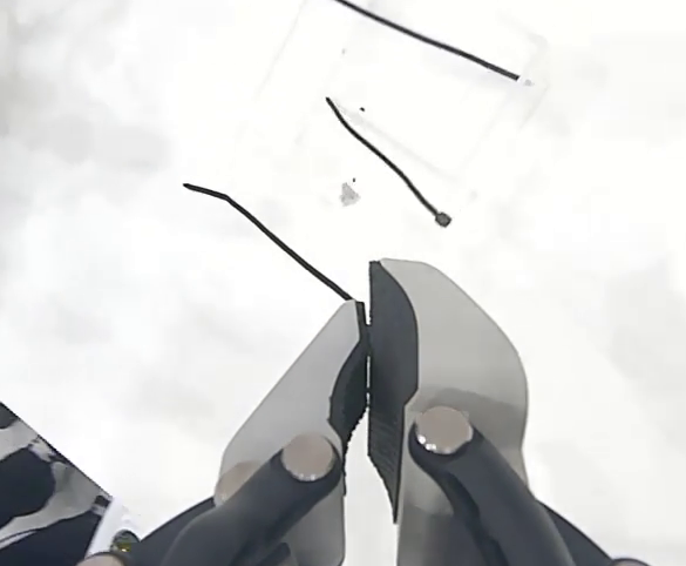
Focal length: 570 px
Query: How far does the camera sit from point column 652, row 364? In cm, please. Round it. Just the number.
Result: 22
Query: How far does the camera sit from point column 144, row 132? In cm, please. Round it. Just the number.
Result: 32
Query: How far does the camera sit from point column 102, row 409? In cm, please. Round it. Just the number.
Result: 36
Query: How far does the camera sit from point column 162, row 398? In cm, please. Round it. Just the number.
Result: 34
Query: How far does the camera sit from point column 615, row 80? In cm, please. Round it. Just the number.
Result: 22
